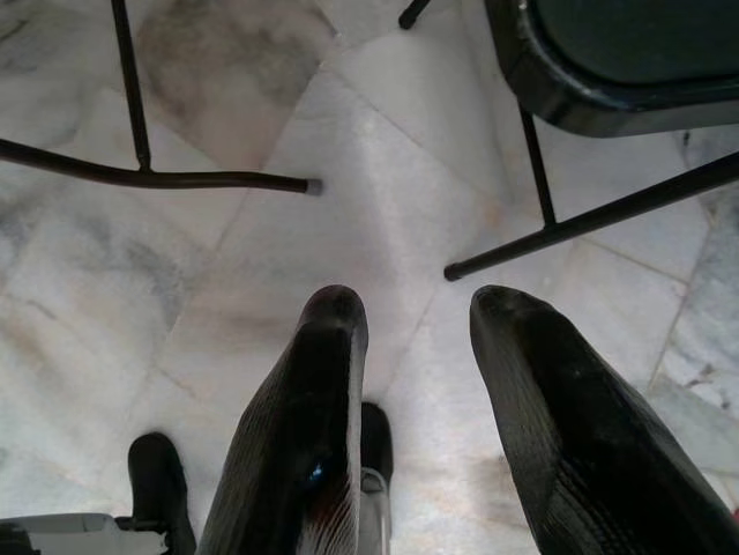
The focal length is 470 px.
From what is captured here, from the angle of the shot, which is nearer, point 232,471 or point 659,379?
point 232,471

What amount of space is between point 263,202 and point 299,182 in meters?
0.074

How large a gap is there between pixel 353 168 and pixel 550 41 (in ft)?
1.546

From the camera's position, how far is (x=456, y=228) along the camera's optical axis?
0.696 m

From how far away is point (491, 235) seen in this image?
27.21 inches

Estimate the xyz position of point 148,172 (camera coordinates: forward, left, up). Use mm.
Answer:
(581, 278, 127)

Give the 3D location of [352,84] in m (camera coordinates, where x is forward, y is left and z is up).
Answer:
(0.745, 0.030, 0.303)

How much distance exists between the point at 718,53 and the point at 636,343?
49.7 cm

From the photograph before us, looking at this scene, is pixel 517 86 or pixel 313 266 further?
pixel 313 266

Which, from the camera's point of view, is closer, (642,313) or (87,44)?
(642,313)

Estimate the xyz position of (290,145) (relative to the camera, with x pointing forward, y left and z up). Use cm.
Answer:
(73.4, 12.7, 20.4)

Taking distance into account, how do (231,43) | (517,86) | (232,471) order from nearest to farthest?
(232,471), (517,86), (231,43)

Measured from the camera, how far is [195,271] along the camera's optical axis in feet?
2.319

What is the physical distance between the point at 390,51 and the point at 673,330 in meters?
0.600

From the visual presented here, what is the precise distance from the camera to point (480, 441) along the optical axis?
2.127 feet

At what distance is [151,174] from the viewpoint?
58.2 centimetres

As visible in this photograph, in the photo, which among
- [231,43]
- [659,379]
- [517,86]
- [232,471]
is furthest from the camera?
[231,43]

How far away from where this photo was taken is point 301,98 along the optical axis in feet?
2.449

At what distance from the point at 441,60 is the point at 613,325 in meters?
0.481

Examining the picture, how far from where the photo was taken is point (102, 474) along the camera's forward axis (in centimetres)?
66.9

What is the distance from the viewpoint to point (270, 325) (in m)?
0.688

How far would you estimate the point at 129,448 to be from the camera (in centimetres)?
66.9

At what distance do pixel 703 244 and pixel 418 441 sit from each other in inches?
19.77
